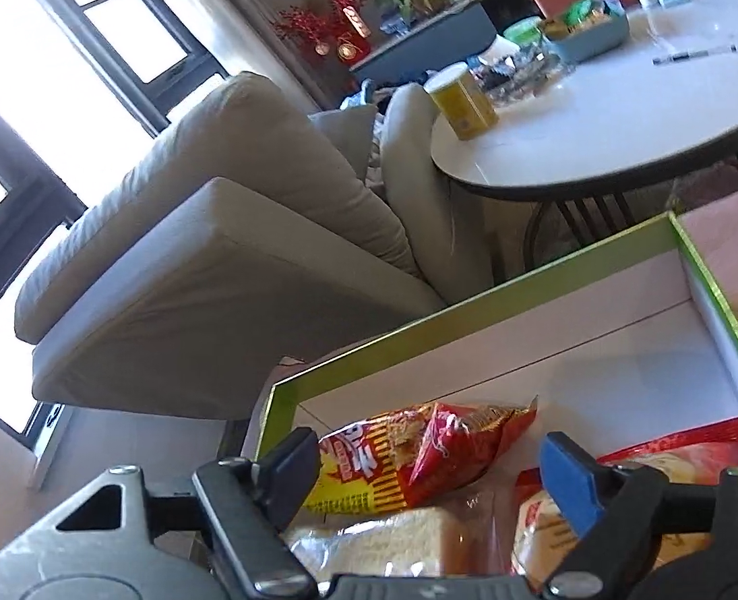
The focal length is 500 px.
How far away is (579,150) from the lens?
2.008 ft

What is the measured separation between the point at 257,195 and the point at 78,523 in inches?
17.74

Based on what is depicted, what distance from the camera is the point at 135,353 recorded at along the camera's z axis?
2.051ft

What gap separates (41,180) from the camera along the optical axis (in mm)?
1165

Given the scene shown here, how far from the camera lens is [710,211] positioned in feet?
0.93

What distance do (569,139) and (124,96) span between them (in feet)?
5.24

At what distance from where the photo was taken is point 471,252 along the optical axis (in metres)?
0.86

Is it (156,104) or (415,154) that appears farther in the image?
(156,104)

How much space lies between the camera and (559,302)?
0.923ft

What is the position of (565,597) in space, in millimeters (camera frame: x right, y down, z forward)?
(23, 36, 50)

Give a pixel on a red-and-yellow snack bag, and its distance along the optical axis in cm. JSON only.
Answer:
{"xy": [424, 458], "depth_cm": 22.8}

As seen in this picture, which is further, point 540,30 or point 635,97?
point 540,30

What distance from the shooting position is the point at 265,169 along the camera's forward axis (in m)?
0.54

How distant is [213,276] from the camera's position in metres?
0.50

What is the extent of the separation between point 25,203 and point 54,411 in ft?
1.85

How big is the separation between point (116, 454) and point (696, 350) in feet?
3.84

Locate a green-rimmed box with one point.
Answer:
[492,289]

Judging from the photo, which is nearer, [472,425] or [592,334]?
[472,425]

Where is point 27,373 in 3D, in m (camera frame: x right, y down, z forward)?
(-0.853, 0.168, 1.023)
